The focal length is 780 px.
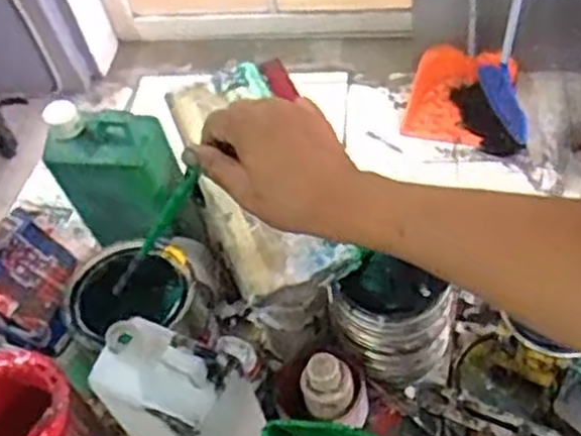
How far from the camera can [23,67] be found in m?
2.335

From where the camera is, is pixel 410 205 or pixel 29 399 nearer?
pixel 410 205

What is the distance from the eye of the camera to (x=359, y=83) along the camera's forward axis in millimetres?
2189

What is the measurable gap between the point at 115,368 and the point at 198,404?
6.1cm

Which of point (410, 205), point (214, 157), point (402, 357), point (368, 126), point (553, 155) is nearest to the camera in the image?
point (410, 205)

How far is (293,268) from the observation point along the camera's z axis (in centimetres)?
61.6

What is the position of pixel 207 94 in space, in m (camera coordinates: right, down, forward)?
(-0.077, -0.117, 0.762)

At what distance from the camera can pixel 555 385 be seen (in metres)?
0.697

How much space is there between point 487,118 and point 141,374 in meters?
1.599

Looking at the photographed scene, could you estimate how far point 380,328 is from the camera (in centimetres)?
63.1

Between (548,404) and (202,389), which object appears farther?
(548,404)

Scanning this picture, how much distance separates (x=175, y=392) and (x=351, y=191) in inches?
7.30

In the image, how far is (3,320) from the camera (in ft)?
2.277

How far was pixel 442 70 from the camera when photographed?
210.6cm

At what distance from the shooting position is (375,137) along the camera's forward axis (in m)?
2.071

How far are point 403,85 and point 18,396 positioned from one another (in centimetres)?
167.8

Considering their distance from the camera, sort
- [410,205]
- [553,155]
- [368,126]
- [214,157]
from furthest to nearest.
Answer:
[368,126] > [553,155] > [214,157] > [410,205]

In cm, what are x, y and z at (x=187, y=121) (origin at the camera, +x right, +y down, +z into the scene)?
(-9.5, -9.1, 75.7)

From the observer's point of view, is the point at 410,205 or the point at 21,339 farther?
the point at 21,339

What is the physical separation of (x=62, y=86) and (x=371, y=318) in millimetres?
1962

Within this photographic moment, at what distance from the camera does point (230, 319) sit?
2.639 ft

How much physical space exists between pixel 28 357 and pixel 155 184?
0.615ft

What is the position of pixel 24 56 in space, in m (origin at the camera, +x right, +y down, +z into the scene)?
(-0.735, -0.452, 2.313)
